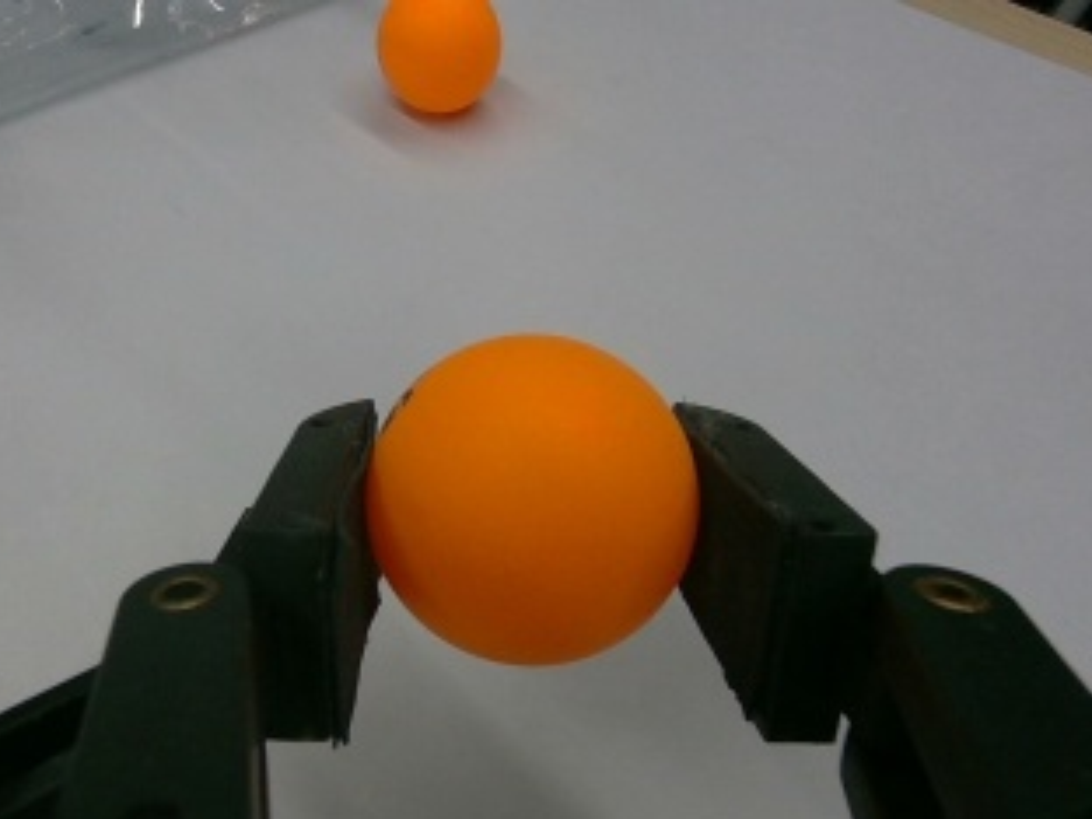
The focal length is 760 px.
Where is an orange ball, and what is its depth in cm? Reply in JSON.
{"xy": [530, 484], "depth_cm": 7.3}
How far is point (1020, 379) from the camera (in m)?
0.199
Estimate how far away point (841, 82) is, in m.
0.282
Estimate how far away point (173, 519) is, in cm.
16.4
